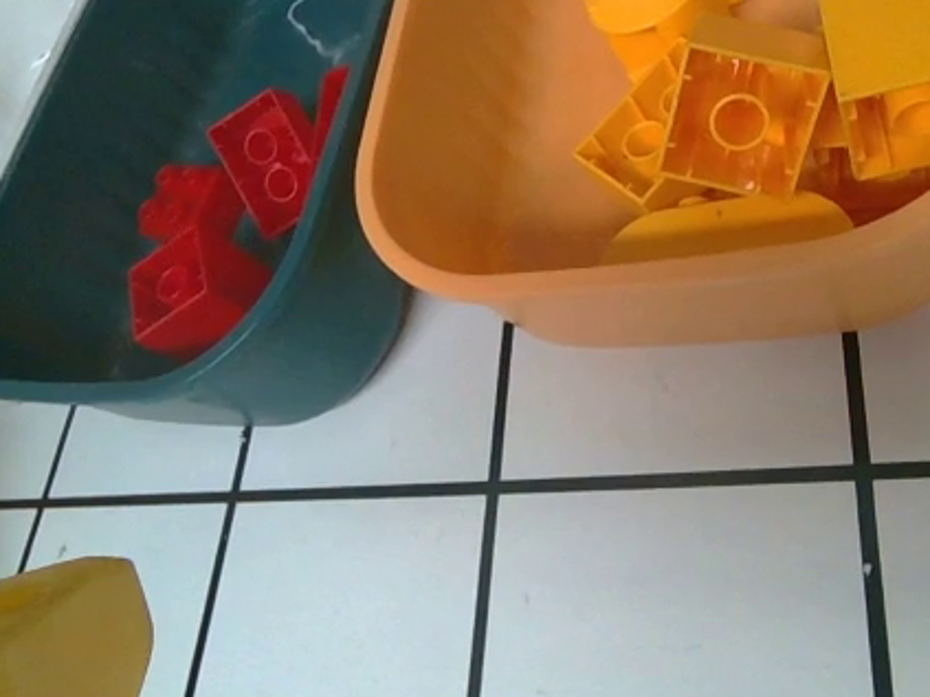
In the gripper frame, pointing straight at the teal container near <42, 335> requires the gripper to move down.
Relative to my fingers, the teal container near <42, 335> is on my left.
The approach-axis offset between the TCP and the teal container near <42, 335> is 20.6 cm.
